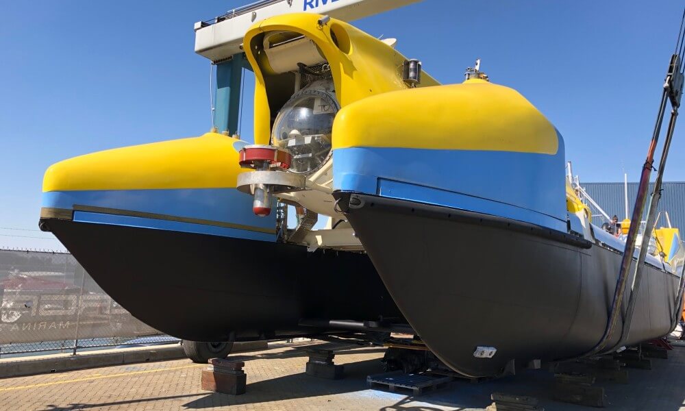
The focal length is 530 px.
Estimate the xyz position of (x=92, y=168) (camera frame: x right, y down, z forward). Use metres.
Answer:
(-2.69, -0.40, 5.76)

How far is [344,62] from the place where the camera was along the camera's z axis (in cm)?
533

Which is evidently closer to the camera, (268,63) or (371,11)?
(268,63)

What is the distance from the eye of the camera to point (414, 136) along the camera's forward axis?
4.14 metres

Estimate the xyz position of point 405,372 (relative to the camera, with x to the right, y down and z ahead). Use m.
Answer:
(0.90, 2.38, 7.62)

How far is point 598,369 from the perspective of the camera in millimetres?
8820

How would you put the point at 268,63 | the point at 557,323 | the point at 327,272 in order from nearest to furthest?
the point at 557,323
the point at 268,63
the point at 327,272

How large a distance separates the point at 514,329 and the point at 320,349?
3.91 meters

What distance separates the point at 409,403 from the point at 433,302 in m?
2.37

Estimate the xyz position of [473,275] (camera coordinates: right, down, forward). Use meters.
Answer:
(1.09, 0.58, 4.43)

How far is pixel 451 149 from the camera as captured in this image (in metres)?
4.26

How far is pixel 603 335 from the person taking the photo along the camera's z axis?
600cm

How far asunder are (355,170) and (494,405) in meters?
2.99

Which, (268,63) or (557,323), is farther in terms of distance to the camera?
(268,63)

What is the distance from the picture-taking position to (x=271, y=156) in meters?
4.82

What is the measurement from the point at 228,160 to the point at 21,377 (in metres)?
4.10

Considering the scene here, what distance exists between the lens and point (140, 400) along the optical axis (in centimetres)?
612

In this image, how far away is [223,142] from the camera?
22.3ft

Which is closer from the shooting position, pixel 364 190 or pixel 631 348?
pixel 364 190

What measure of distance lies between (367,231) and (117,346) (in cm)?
715

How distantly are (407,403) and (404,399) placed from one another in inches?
7.8

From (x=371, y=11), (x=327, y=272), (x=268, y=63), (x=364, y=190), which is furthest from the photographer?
(x=371, y=11)

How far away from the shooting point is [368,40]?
573cm
